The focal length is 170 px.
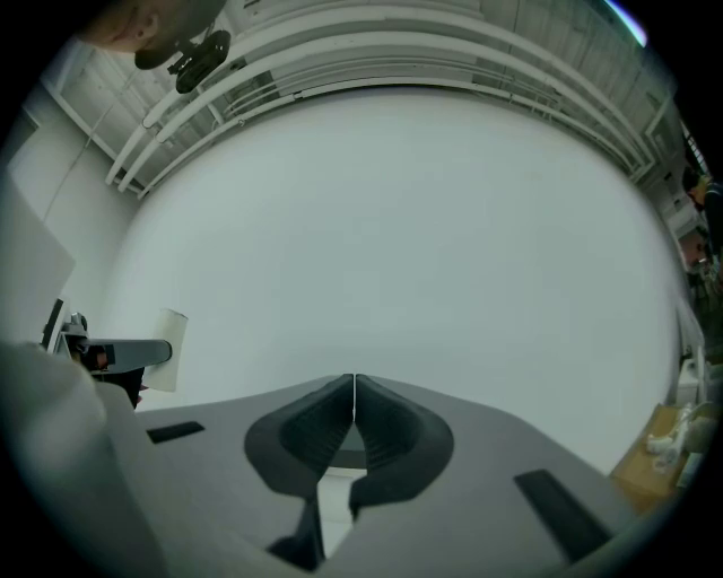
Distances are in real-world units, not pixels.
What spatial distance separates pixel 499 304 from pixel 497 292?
2.3 centimetres

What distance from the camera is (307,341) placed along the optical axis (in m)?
0.284

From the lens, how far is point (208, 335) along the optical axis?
307 millimetres

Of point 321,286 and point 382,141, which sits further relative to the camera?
point 382,141

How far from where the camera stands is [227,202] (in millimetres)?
457

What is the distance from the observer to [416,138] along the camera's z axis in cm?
45.7

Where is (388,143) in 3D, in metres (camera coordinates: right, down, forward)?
(0.089, -0.473, 0.454)

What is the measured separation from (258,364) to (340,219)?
342 millimetres

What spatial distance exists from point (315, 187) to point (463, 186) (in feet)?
1.286

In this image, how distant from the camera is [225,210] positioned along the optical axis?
442 millimetres

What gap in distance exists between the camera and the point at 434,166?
0.399 metres

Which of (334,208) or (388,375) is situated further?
(334,208)

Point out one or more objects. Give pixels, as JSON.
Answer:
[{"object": "tube", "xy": [173, 326]}]

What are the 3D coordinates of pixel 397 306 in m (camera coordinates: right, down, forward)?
(0.063, 0.030, 0.290)

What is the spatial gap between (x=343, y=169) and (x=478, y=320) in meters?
0.496

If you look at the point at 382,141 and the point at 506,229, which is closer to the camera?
the point at 506,229

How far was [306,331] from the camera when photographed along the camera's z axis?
29.0 centimetres

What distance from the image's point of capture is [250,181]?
478mm
